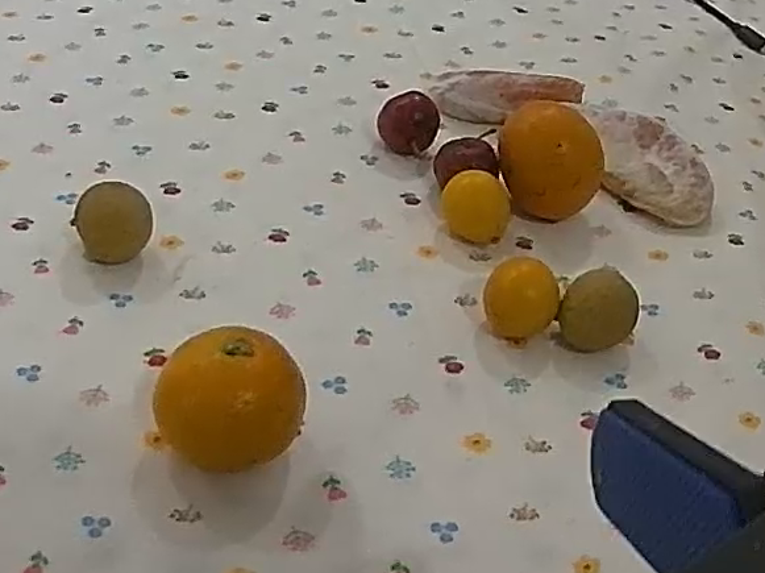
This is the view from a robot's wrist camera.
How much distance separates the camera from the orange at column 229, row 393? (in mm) 245 millimetres
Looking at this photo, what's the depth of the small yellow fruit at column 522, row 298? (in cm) 30.4 centimetres
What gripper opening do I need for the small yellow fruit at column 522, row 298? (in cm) 2.6 centimetres
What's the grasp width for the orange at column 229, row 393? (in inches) 1.6 inches
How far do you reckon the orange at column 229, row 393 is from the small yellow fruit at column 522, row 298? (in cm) 10.8 centimetres
